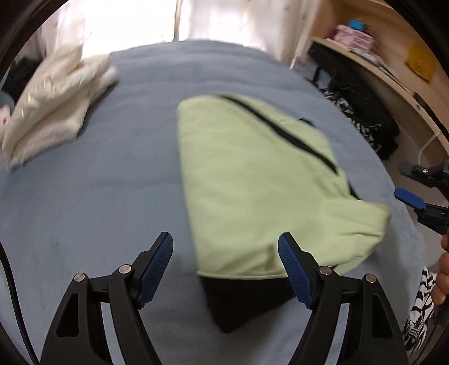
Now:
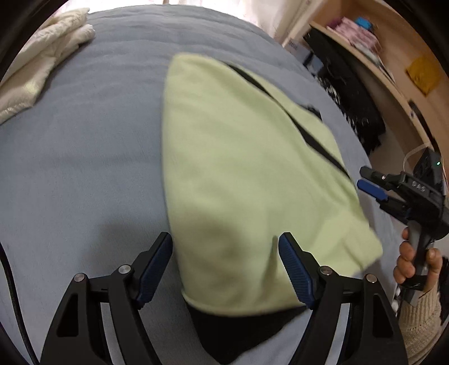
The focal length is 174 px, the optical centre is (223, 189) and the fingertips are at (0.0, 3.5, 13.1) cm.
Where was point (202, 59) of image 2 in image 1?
[205, 98]
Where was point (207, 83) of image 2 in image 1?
[212, 117]
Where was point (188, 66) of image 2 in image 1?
[194, 105]
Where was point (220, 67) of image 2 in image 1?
[222, 102]
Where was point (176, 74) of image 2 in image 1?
[185, 113]
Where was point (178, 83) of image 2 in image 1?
[188, 120]
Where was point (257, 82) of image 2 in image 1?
[254, 110]
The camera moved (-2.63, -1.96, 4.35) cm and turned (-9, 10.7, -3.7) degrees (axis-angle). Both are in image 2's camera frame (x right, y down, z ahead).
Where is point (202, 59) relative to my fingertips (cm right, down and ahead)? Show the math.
Match in image 1: (205, 98)
Lens distortion: too large to triangulate
Estimated depth: about 17.8 cm
Right of the camera: about -2.8 cm
Down from the camera: about -17.0 cm
From the fingertips = (right, down, depth) - fingertips = (-2.8, -17.0, 17.8) - (0.0, 3.5, 13.1) = (-2.8, -20.5, 4.7) cm
Between the fingers? no
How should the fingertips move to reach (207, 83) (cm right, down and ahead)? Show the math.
Match in image 1: (212, 117)
Lens distortion: too large to triangulate
Estimated depth: about 16.9 cm
Right of the camera: about -1.9 cm
Down from the camera: about -12.0 cm
From the fingertips = (right, down, depth) - fingertips = (-1.9, -12.0, 16.9) - (0.0, 3.5, 13.1) = (-1.9, -15.5, 3.8) cm
Between the fingers? no
